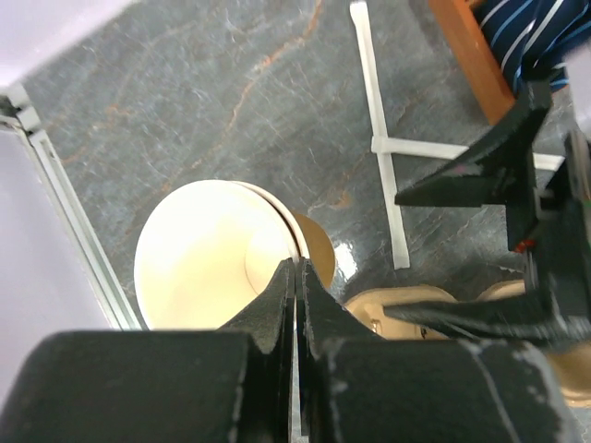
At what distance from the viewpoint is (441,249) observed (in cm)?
33.0

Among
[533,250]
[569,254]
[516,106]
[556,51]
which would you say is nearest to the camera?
[569,254]

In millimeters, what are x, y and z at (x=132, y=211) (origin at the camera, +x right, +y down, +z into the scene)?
(-179, -12, 384)

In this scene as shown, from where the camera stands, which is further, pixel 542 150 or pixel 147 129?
pixel 147 129

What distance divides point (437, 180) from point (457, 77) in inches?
4.73

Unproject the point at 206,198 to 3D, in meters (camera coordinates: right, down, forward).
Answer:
(-0.044, -0.011, 0.169)

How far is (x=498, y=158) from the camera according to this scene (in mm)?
224

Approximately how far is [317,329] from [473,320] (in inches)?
5.73

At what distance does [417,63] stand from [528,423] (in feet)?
1.108

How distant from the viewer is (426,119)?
12.61 inches

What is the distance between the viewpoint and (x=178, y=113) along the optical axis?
0.362 meters

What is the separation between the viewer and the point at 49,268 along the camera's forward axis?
41.0cm

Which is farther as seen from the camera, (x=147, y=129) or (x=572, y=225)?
(x=147, y=129)

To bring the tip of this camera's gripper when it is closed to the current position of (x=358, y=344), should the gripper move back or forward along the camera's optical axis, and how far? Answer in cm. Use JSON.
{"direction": "back", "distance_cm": 11.6}

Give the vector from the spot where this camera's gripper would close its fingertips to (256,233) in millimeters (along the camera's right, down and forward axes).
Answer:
(-23, -12, 49)

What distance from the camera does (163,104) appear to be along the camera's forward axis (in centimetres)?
36.4

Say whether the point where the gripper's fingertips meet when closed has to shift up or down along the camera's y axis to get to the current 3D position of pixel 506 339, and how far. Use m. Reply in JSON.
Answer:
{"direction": "down", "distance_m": 0.038}

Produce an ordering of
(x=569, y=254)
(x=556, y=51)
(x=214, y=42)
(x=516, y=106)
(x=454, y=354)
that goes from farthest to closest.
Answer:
(x=214, y=42), (x=556, y=51), (x=516, y=106), (x=569, y=254), (x=454, y=354)

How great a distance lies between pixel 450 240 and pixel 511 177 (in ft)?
0.328

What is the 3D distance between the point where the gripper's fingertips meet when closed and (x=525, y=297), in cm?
10.8

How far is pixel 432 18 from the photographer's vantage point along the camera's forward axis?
31.0 cm

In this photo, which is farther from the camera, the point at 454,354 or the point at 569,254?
the point at 569,254

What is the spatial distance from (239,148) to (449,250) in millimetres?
220

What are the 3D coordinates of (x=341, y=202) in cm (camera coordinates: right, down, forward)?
(3.8, -1.9, 34.3)

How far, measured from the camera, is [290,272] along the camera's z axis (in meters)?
0.128

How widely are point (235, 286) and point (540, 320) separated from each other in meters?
0.142

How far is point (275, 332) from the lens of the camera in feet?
0.251
